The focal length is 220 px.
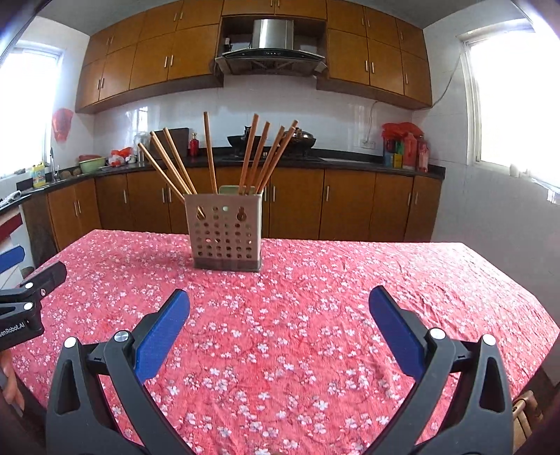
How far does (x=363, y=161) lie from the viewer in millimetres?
2016

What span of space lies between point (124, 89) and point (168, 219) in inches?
52.38

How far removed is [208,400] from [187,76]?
6.336 ft

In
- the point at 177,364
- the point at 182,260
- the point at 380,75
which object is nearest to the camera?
the point at 177,364

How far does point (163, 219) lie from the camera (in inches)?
59.12

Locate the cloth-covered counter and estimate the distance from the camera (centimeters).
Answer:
(315, 315), 28.5 centimeters

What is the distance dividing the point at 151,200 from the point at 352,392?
1.696 meters

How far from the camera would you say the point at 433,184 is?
154.6 centimetres

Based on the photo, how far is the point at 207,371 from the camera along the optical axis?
0.186m

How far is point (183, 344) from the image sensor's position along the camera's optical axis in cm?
21.6

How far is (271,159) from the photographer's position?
0.297 m

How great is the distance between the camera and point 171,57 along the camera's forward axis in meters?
1.221

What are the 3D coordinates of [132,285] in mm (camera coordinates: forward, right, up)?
(306, -260, -103)

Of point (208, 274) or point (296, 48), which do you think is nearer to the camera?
point (208, 274)

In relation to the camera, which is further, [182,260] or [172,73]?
[172,73]

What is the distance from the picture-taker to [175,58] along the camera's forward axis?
4.045 feet

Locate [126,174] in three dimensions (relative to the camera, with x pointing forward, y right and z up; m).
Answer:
(1.349, -1.196, 0.416)

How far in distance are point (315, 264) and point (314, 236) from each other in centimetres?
123.5
